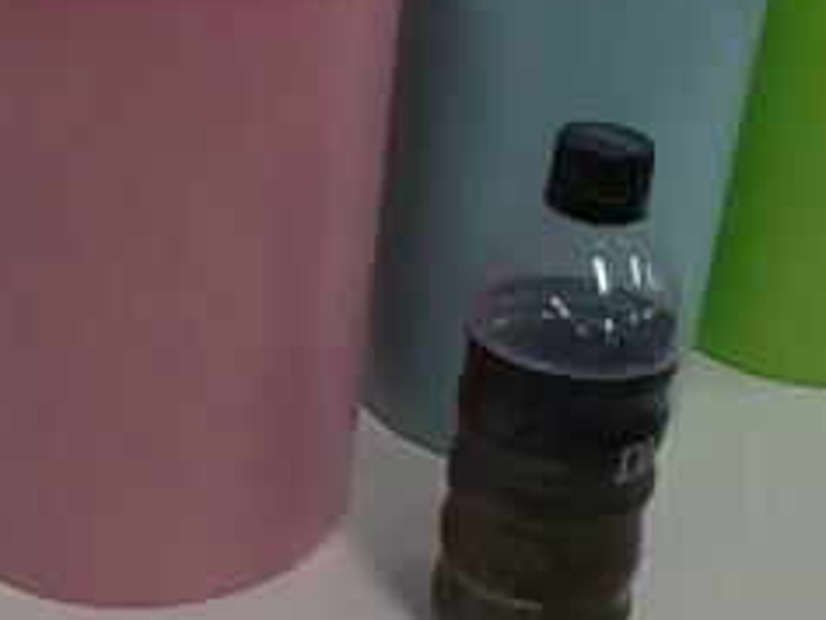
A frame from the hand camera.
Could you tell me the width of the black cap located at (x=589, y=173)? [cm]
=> 3.0 centimetres
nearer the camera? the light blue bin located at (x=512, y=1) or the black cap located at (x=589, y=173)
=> the black cap
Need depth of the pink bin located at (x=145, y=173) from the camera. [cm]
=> 39.8 centimetres
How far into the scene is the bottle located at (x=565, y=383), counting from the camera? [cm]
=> 40.5 centimetres
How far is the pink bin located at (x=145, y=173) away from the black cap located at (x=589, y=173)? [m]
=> 0.129 metres
